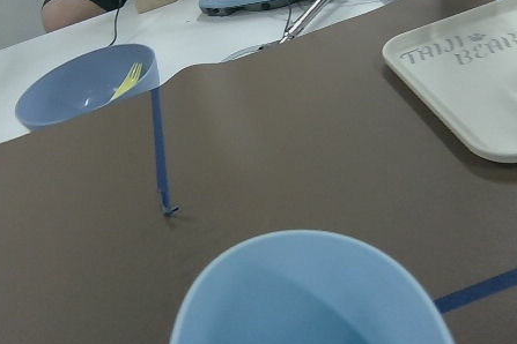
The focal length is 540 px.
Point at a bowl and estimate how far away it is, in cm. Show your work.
Position in the image: (78, 88)
Opposite edges: (15, 109), (154, 58)
Apparent size = √((154 − 15)² + (109 − 58)²) = 148 px
Physical size ≈ 19.5 cm
Distance from the camera = focal length × physical size ÷ apparent size = 540 × 19.5 ÷ 148 = 71.1 cm
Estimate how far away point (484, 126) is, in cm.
42.3
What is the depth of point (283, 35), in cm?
85.4
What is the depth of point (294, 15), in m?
0.944
